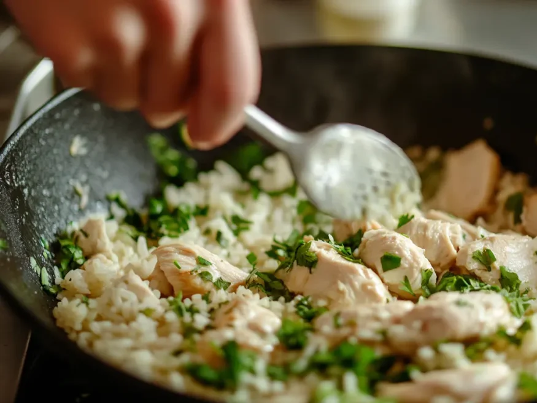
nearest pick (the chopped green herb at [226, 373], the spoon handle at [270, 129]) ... The chopped green herb.
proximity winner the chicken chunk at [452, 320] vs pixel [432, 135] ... The chicken chunk at [452, 320].
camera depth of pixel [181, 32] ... 15.5 inches.
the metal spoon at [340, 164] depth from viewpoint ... 21.0 inches.
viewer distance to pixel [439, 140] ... 23.8 inches.
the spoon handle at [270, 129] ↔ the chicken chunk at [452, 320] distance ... 6.2 inches.
